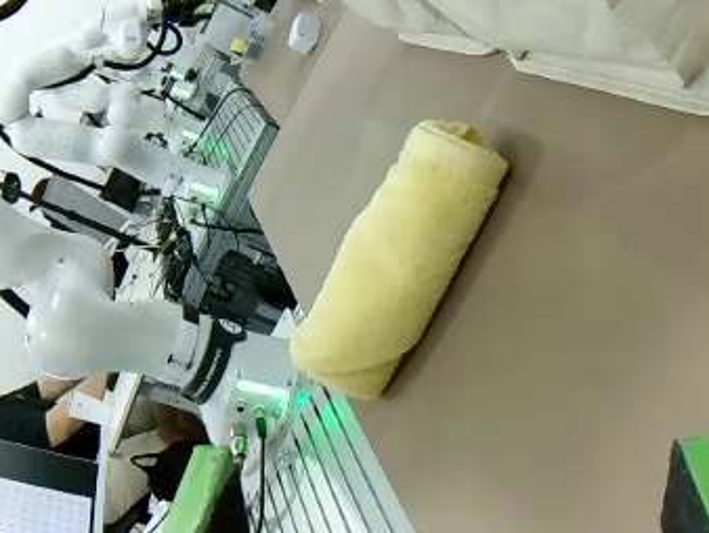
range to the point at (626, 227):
424 millimeters
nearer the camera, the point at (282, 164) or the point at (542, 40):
the point at (542, 40)
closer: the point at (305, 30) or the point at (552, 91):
the point at (552, 91)
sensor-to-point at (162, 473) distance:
2173 millimeters
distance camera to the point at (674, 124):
419 millimeters
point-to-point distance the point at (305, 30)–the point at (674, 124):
1709 millimeters
